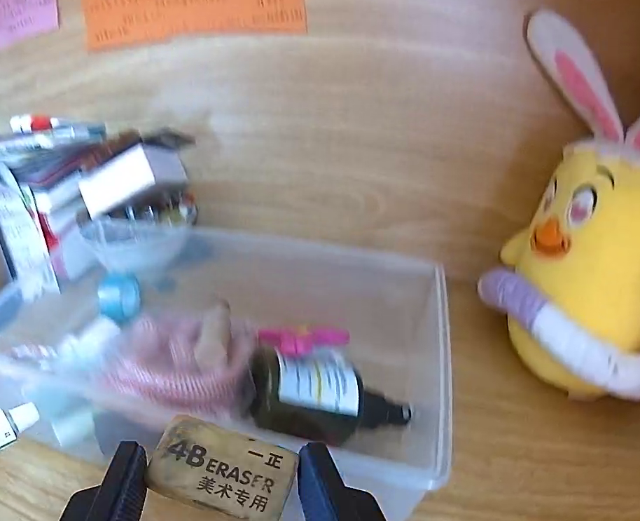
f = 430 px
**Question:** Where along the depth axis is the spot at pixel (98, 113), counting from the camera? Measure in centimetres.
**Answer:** 37.7 cm

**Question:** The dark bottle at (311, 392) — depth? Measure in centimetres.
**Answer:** 18.6 cm

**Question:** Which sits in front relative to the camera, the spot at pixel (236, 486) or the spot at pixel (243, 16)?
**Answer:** the spot at pixel (236, 486)

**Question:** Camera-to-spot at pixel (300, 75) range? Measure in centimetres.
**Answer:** 34.3 cm

